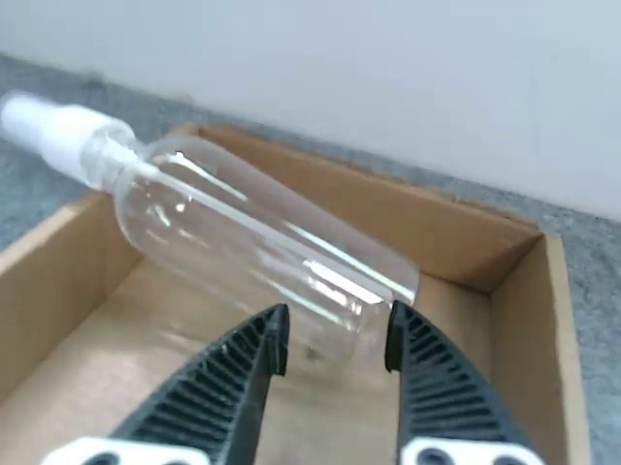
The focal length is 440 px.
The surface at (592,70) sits 210 mm from the camera.
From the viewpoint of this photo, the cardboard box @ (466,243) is 182 mm away.
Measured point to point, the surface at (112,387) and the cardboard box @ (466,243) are 141 mm apart.
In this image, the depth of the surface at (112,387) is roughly 139 mm.
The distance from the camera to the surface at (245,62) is 261 mm.
